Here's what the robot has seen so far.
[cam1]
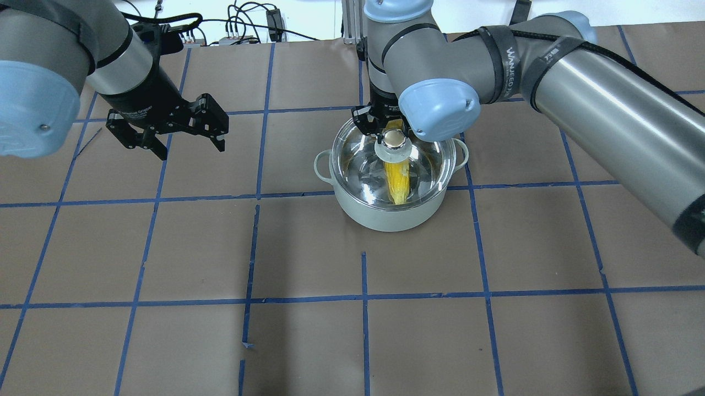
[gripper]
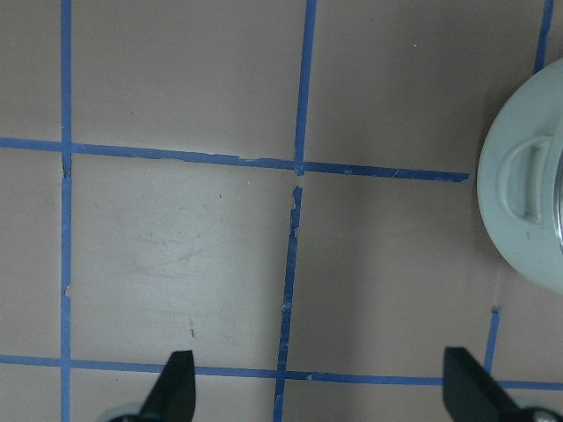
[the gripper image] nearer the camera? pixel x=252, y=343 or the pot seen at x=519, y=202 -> pot seen at x=519, y=202
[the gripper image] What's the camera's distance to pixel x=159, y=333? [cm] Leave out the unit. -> 45.1
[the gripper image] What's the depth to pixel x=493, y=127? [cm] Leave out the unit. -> 39.7
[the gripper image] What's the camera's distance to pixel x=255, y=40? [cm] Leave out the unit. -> 40.7
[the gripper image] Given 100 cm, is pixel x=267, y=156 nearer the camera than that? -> yes
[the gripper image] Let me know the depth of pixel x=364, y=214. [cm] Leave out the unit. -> 43.9
